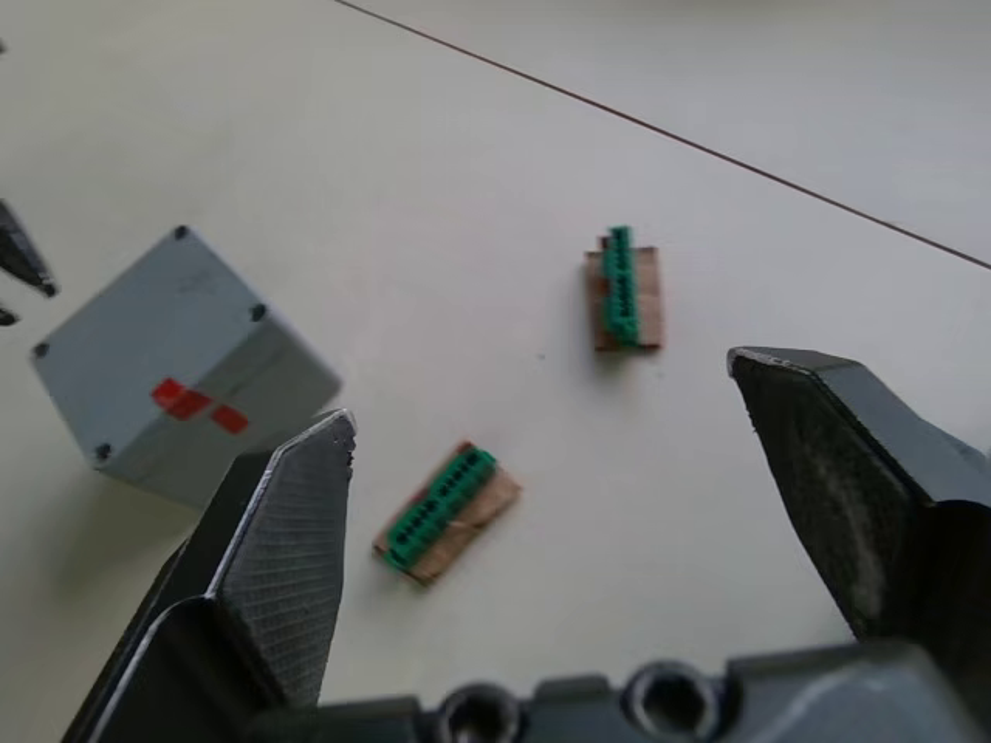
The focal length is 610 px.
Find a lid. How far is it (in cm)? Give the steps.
Location: (147, 318)
Edge pixels: (62, 413), (227, 267)
Span in the image = sqrt((227 - 62)**2 + (413 - 267)**2) = 220 px
True span ~ 6.9 cm
Depth = focal length * true span / span in the image = 610 * 6.9 / 220 = 19.1 cm
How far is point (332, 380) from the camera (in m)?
0.228
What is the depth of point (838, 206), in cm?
23.7
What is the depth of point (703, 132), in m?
0.267
